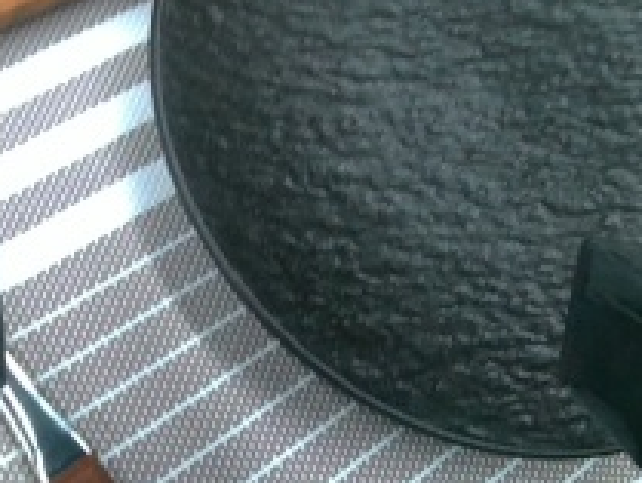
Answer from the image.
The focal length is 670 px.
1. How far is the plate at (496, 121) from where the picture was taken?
Close to 211 millimetres.
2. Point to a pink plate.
I don't see the pink plate anywhere in the frame.
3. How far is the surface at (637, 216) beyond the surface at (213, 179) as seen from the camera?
That's about 48 millimetres.
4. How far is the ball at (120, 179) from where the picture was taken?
There isn't a ball in this view.
